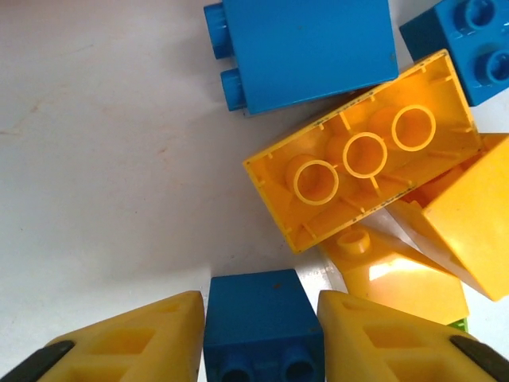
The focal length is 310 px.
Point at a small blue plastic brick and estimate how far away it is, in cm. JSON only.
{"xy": [264, 334], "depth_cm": 7.9}
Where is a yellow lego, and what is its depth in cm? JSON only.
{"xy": [384, 143], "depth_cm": 8.8}
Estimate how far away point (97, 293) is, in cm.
11.3
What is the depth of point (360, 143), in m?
0.09
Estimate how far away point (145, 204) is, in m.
0.11
